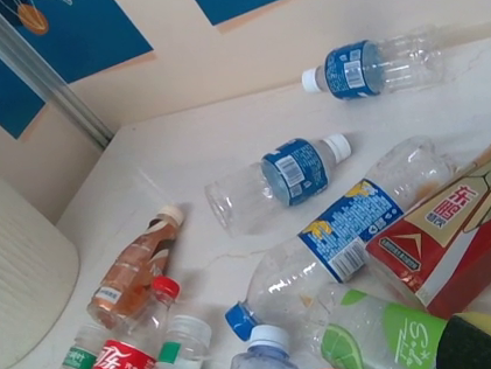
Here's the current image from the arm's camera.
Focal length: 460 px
Starting from the centre of the picture, which direction leads away from the blue-labelled bottle at (364, 69), right or left?
left
Which is safer from a crop that removes the top part of the photo, the broad white cap at (338, 143) or the blue-labelled bottle at (364, 69)?
the broad white cap
Which image direction, left or right, takes a centred tool toward the broad white cap at (338, 143)?
right
